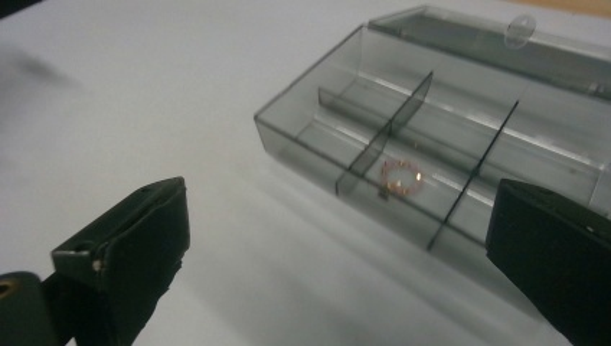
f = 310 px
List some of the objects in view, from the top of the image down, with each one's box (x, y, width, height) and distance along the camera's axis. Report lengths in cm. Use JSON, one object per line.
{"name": "clear plastic compartment box", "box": [255, 7, 356, 287], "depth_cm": 23.1}
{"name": "gold ring", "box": [380, 160, 44, 36], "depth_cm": 21.0}

